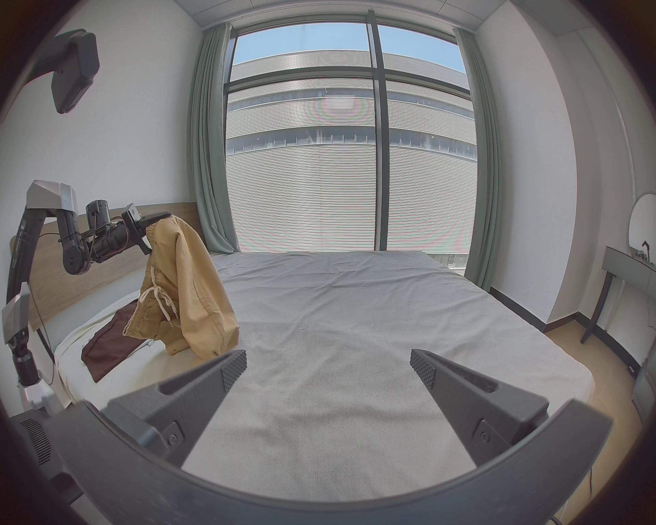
Along the camera's viewing axis, the point at (231, 201) is 1.44 m out.
The point at (453, 126) is at a depth of 1.15 m.
In camera coordinates, the point at (287, 138) has a depth of 1.32 m.
The point at (304, 162) is at a depth of 1.39 m.
Seen from the camera, the point at (339, 317) lies at a depth of 0.59 m.
The picture puts the point at (224, 159) at a depth of 1.23 m.
In this image, the depth of the point at (207, 174) is roughly 1.22 m.
